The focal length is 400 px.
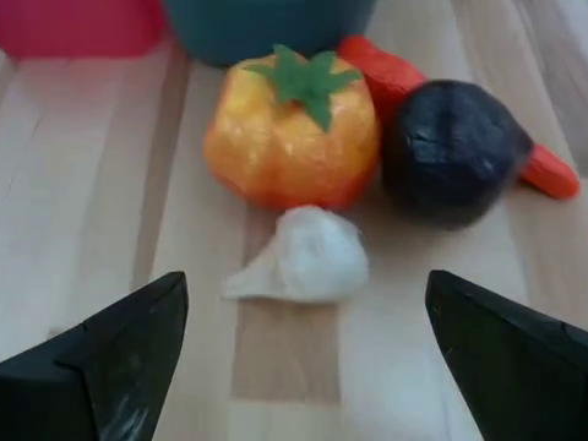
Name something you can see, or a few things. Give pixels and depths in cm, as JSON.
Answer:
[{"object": "garlic", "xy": [301, 256], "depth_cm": 15.7}]

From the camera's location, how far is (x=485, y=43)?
0.273 metres

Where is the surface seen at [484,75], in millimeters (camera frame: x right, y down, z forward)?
(121, -92, 258)

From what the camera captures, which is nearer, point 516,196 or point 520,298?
point 520,298

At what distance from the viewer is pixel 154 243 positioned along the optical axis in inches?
7.80

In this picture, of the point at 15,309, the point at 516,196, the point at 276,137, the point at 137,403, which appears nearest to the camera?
the point at 137,403

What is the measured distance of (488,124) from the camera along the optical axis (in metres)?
0.159

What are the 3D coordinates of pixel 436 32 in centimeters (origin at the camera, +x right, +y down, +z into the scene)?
(9.8, -12.9, 27.8)

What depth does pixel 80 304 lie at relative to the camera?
0.182m

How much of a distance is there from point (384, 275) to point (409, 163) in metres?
0.057

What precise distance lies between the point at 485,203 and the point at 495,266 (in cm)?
4.7

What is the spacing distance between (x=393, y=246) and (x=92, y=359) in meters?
0.163

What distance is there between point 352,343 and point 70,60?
0.258m

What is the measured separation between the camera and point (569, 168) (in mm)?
208

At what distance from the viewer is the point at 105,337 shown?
66 millimetres

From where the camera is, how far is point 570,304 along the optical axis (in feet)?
0.615

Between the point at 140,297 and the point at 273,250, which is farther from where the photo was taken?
the point at 273,250

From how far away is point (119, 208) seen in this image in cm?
20.8
